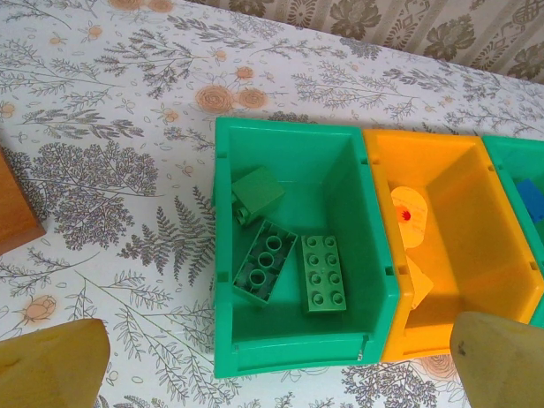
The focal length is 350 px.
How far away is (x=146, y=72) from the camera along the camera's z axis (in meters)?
0.371

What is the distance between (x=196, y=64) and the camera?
1.284 feet

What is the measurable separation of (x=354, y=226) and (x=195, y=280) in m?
0.136

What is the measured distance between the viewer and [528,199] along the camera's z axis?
0.352 metres

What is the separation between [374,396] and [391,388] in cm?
1.7

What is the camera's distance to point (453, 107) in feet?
1.471

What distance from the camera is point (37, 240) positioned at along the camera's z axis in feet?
0.891

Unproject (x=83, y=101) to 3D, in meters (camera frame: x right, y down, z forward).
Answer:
(-0.187, -0.102, 0.339)

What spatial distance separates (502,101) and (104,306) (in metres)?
0.547

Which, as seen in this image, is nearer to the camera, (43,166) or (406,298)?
(406,298)

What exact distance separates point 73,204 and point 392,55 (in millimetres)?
432

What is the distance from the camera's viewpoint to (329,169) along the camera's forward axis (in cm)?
32.0

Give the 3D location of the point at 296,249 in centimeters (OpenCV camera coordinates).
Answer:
(2.2, 4.0, 30.5)

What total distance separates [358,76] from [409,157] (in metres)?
0.170

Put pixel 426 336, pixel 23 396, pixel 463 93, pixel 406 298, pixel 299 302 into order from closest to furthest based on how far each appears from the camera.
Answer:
pixel 23 396 → pixel 406 298 → pixel 426 336 → pixel 299 302 → pixel 463 93

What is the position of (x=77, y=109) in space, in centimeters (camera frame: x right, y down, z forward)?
(-19.0, -9.2, 33.3)

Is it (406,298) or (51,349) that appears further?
(406,298)

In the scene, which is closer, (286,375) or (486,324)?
(486,324)

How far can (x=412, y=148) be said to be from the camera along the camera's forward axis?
307 millimetres

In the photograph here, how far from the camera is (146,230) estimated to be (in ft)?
0.961

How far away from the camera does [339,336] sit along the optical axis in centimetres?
24.1

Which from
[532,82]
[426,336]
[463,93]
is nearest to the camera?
[426,336]

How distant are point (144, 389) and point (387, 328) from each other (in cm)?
17.6
